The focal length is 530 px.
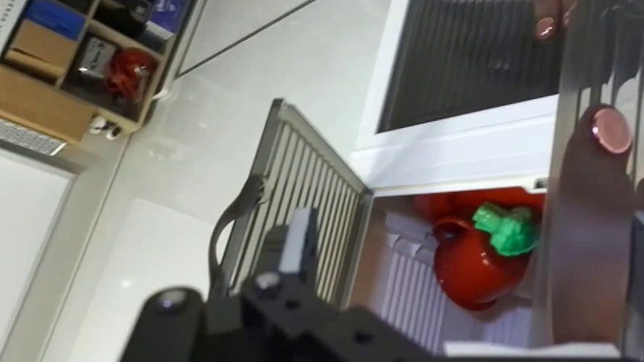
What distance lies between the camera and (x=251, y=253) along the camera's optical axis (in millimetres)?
365

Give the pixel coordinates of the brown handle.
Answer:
[591, 230]

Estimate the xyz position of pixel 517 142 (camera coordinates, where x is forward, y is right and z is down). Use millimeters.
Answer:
(393, 148, -29)

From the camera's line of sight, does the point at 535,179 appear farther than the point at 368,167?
No

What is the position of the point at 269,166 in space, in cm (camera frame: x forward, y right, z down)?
(37.5, -3.6, -1.0)

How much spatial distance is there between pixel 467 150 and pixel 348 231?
0.15 metres

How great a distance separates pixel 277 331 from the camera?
0.344 ft

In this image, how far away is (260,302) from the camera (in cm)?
11.1

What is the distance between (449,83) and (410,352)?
0.42m

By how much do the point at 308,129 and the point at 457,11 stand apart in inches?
8.04

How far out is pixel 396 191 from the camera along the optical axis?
1.637ft

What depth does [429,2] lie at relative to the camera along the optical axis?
54.0cm

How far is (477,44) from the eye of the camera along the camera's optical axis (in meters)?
0.46

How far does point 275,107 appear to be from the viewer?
0.38 metres

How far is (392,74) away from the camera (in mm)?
553

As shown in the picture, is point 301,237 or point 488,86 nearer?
point 301,237

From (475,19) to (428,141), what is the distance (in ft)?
0.39

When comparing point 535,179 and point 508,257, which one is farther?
point 508,257
